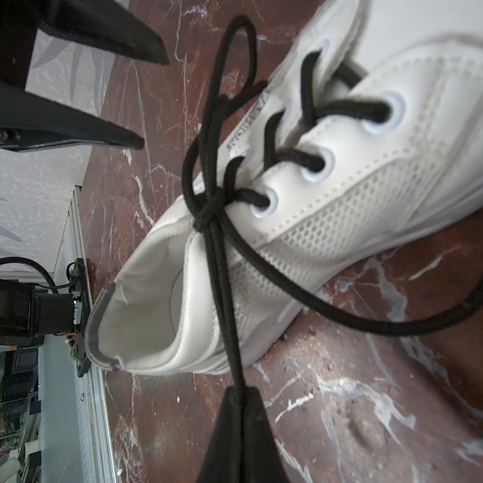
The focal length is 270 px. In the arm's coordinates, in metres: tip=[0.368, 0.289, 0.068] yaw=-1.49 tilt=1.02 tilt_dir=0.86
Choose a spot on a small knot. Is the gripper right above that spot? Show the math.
Small knot: at (214, 200)
Where the gripper would land: (325, 369)
Error right in the image ~ 0.012 m, ignoring height (the point only appears left of the landing spot because of the viewpoint)
Error up in the image ~ 0.060 m
Image right, in the arm's axes = (cos(yaw), sin(yaw)) = (cos(-1.49), sin(-1.49)) = (0.081, -0.997)
Image up, in the arm's axes = (-sin(yaw), cos(yaw)) = (0.997, 0.081)
Move = error right * image right + error up * image up = 0.012 * (0.081, -0.997) + 0.060 * (0.997, 0.081) = (0.061, -0.007) m
Target = tip + move = (0.368, 0.289) + (0.061, -0.007) = (0.429, 0.282) m
Length of the move = sqrt(0.061**2 + (-0.007)**2) = 0.061 m
Lined up (within 0.02 m)? 0.061 >= 0.02, so no
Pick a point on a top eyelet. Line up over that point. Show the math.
Top eyelet: at (378, 128)
Where the gripper would land: (325, 369)
Error right in the image ~ 0.054 m
Error up in the image ~ 0.072 m
Image right, in the arm's axes = (cos(yaw), sin(yaw)) = (cos(-1.49), sin(-1.49)) = (0.081, -0.997)
Image up, in the arm's axes = (-sin(yaw), cos(yaw)) = (0.997, 0.081)
Move = error right * image right + error up * image up = 0.054 * (0.081, -0.997) + 0.072 * (0.997, 0.081) = (0.076, -0.048) m
Target = tip + move = (0.368, 0.289) + (0.076, -0.048) = (0.444, 0.241) m
Length of the move = sqrt(0.076**2 + (-0.048)**2) = 0.090 m
Lined up before moving (within 0.02 m)? 0.090 >= 0.02, so no
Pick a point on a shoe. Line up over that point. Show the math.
Shoe: at (418, 101)
Where the gripper would land: (325, 369)
Error right in the image ~ 0.062 m
Error up in the image ~ 0.074 m
Image right, in the arm's axes = (cos(yaw), sin(yaw)) = (cos(-1.49), sin(-1.49)) = (0.081, -0.997)
Image up, in the arm's axes = (-sin(yaw), cos(yaw)) = (0.997, 0.081)
Move = error right * image right + error up * image up = 0.062 * (0.081, -0.997) + 0.074 * (0.997, 0.081) = (0.079, -0.056) m
Target = tip + move = (0.368, 0.289) + (0.079, -0.056) = (0.447, 0.233) m
Length of the move = sqrt(0.079**2 + (-0.056)**2) = 0.097 m
Lined up before moving (within 0.02 m)? 0.097 >= 0.02, so no
